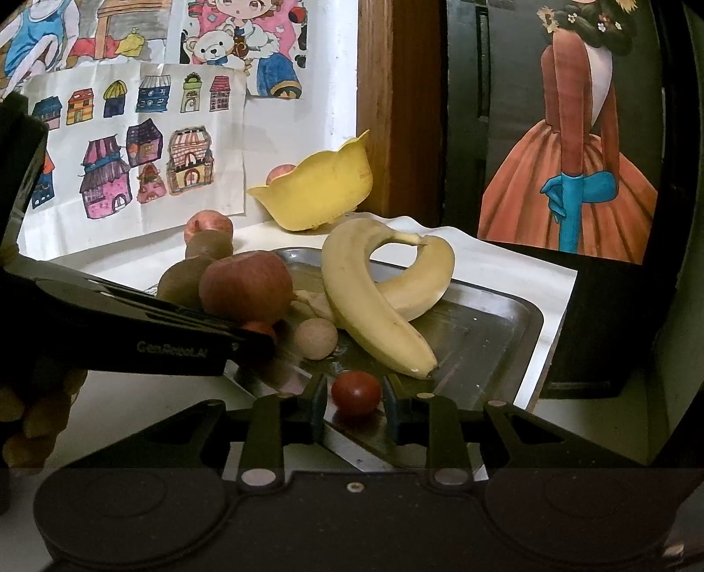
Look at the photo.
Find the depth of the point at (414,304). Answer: roughly 23.8 cm
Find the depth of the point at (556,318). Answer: roughly 26.8 cm
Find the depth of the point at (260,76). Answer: roughly 45.1 cm
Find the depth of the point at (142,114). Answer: roughly 32.9 cm
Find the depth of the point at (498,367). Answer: roughly 19.6 cm
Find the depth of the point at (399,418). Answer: roughly 10.0 cm
